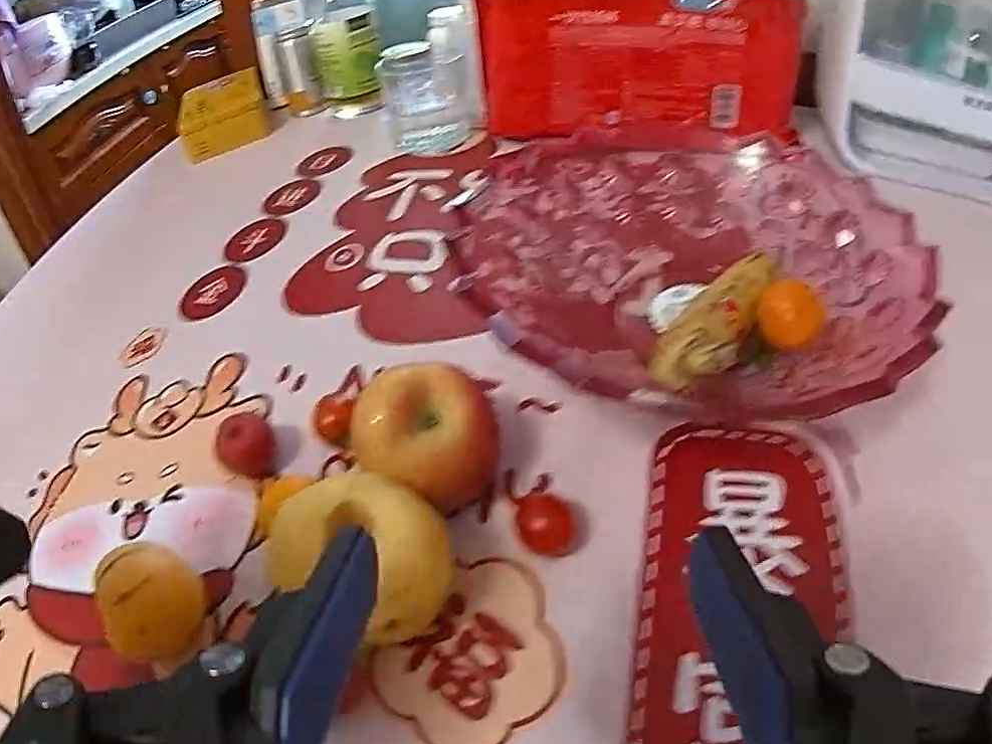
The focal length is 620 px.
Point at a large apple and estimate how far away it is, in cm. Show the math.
Location: (420, 426)
Edges: (362, 392), (496, 464)
Apparent size = √((496 − 362)² + (464 − 392)²) = 152 px
Physical size ≈ 6.6 cm
Distance = focal length × physical size / apparent size = 620 × 6.6 / 152 = 26.9 cm
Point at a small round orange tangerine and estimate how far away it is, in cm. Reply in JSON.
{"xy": [789, 308], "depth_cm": 30.6}
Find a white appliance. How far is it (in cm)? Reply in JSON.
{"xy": [968, 4], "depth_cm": 34.9}
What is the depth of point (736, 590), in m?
0.092
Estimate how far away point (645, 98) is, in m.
0.490
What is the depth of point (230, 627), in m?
0.241
